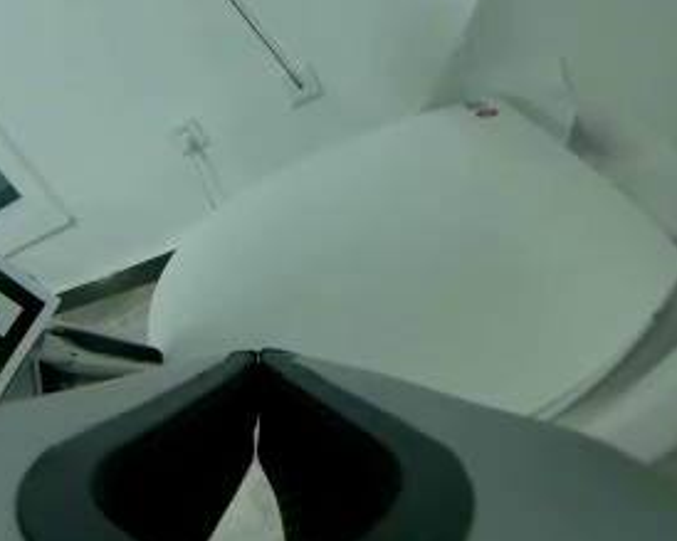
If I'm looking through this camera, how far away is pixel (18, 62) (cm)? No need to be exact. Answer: 67 cm
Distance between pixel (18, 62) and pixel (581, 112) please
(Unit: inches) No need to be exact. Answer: 48 in
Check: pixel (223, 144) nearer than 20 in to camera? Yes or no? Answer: No
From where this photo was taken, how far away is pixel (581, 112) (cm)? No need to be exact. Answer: 33 cm
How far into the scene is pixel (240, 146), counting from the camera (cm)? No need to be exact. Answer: 95 cm
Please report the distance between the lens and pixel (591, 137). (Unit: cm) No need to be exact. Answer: 32 cm
